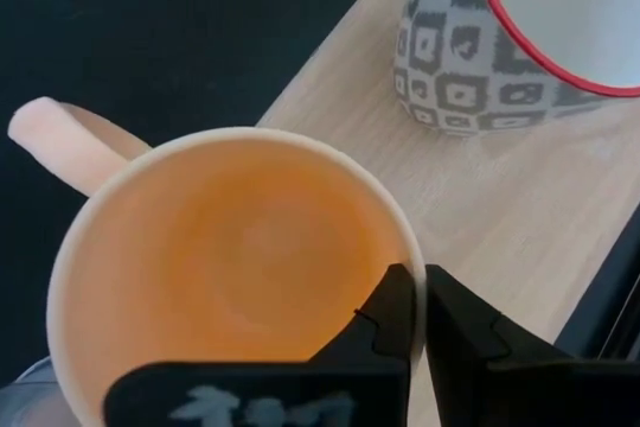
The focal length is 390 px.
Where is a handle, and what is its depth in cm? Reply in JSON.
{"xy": [82, 147], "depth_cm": 10.2}
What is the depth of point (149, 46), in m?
0.153
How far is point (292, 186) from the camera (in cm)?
12.0
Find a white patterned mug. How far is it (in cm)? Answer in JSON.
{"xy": [509, 64], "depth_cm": 9.6}
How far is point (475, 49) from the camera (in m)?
0.101
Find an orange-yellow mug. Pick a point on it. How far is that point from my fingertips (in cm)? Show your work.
Where the fingertips would meet: at (417, 283), depth ≈ 10.9 cm
Orange-yellow mug: at (240, 233), depth ≈ 13.1 cm
Ahead = object depth − fingertip depth = 13.1 − 10.9 = 2.2 cm
Right of the fingertips ≈ -5.8 cm
Down from the fingertips ≈ -1.3 cm
Straight-line distance = √(ahead² + right² + down²) = √(2.2² + (-5.8)² + (-1.3)²) = 6.3 cm
